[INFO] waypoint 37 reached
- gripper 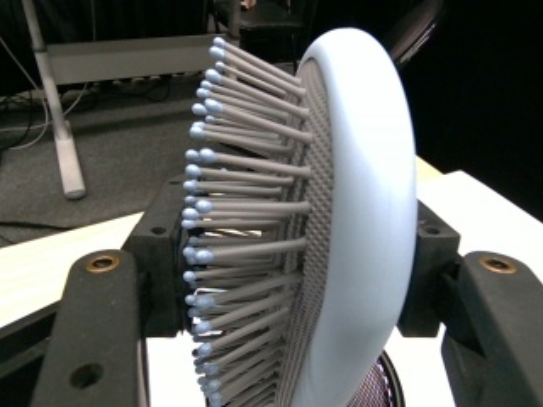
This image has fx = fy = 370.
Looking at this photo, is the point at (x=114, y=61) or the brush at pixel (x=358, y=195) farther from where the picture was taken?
the point at (x=114, y=61)
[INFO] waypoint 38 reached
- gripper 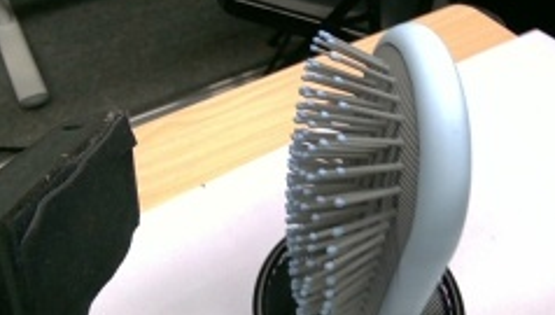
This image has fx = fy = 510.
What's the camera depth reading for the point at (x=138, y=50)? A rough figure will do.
58 inches
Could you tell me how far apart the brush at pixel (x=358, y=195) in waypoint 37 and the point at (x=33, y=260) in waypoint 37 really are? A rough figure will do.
14 inches
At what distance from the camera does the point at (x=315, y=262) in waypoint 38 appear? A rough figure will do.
5 inches
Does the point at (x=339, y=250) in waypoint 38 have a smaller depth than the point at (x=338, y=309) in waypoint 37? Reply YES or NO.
NO
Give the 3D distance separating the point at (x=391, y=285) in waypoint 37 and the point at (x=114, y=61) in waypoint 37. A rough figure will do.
62 inches
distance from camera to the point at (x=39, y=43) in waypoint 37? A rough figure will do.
47 inches
